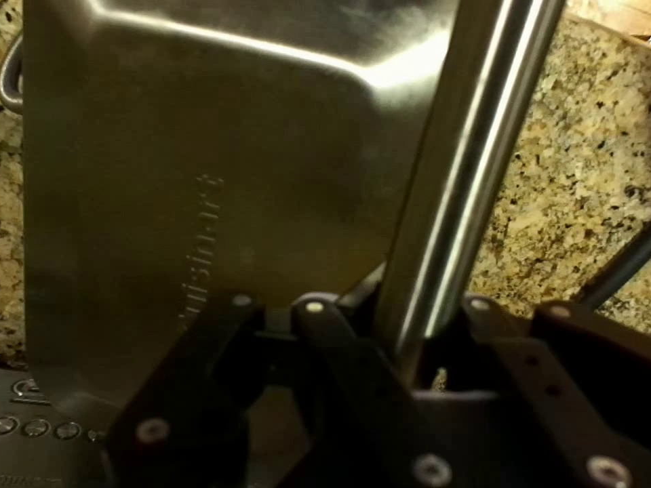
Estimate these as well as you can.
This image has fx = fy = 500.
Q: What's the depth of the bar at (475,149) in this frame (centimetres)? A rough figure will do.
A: It's 11 cm away.
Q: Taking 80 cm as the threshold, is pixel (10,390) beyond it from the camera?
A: nope
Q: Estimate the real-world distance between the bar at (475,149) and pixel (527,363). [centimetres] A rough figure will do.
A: It comes to 5 cm.
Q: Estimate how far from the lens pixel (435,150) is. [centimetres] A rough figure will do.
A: About 11 cm.
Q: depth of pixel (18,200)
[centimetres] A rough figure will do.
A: Roughly 41 cm from the viewpoint.
